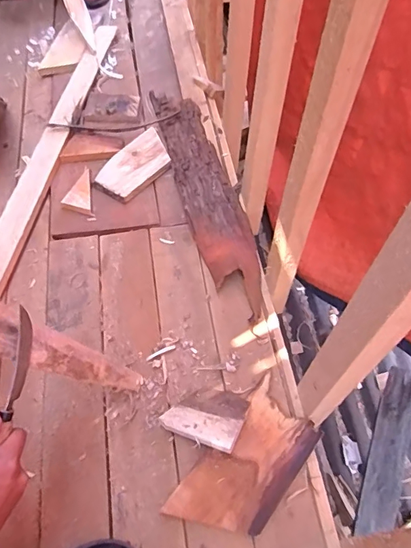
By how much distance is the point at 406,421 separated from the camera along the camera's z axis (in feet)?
3.307

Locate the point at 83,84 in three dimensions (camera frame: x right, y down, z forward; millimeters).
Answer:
(-272, -422, 996)

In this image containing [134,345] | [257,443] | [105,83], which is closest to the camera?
[257,443]

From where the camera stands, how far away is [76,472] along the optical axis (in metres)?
0.584

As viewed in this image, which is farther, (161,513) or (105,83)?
(105,83)

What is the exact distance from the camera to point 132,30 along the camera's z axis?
1167 millimetres

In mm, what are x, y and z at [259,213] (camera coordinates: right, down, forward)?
(105, -116, 842)

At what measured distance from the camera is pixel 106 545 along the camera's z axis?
519 millimetres

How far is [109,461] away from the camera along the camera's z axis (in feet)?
1.947

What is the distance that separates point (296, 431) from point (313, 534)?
12.7 cm

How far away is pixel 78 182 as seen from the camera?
0.825 m

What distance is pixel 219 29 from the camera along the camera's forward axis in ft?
3.077

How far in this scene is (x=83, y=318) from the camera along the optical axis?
70.6 centimetres

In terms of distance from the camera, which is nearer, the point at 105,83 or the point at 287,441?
the point at 287,441

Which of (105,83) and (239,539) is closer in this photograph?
(239,539)

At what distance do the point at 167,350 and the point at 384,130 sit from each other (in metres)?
0.751

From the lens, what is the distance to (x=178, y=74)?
104.6 centimetres

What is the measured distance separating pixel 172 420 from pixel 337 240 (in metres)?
0.791

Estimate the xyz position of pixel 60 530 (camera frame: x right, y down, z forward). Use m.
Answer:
(-0.183, 0.326, 0.549)

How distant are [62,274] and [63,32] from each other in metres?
0.708

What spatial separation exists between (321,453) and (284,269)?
0.713 metres

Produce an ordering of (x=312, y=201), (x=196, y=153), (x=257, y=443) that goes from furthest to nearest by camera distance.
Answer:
1. (x=196, y=153)
2. (x=257, y=443)
3. (x=312, y=201)

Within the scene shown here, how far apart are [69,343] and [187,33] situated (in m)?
0.959
